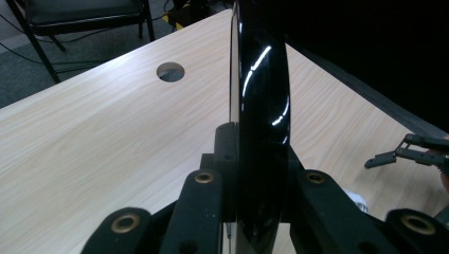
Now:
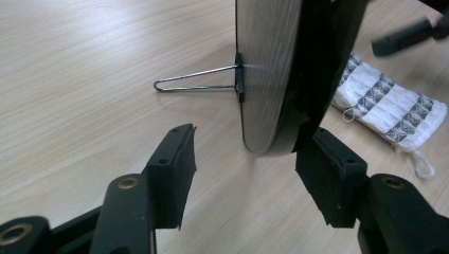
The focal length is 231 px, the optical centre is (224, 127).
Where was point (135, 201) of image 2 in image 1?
on the gripper
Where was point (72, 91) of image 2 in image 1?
out of view
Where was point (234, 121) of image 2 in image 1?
out of view
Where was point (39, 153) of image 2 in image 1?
out of view
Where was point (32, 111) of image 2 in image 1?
out of view
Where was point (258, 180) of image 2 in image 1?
out of view
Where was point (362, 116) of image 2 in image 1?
out of view
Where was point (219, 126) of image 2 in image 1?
out of view
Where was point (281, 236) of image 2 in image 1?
out of view
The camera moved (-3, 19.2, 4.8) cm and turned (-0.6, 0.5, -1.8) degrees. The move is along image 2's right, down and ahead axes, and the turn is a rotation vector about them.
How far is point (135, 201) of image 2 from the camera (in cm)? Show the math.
In image 1: it moves with the camera, so can't triangulate
Estimated depth ≈ 6.0 cm
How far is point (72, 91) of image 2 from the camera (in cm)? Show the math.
In image 1: out of view, so can't triangulate
Estimated depth ≈ 18.1 cm
